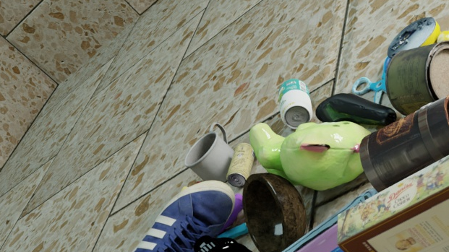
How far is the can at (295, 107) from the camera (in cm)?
115.5
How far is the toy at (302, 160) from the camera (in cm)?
93.3
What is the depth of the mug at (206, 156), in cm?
123.7
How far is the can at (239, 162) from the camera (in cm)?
116.7
